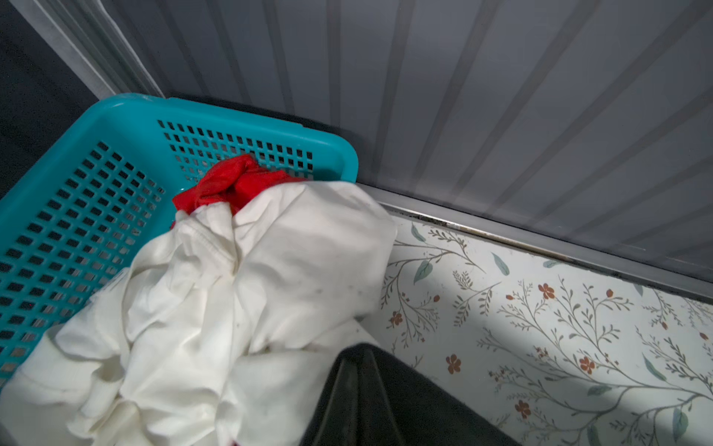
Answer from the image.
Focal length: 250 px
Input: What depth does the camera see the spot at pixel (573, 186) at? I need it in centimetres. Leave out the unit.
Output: 27.6
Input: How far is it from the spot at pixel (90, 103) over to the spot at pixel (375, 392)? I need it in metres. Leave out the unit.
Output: 0.432
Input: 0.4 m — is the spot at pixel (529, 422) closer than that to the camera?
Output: Yes
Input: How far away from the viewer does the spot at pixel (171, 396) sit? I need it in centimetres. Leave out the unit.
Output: 20.0
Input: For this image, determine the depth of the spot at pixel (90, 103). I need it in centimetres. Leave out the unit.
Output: 29.7
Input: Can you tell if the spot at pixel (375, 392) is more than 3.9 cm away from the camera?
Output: Yes
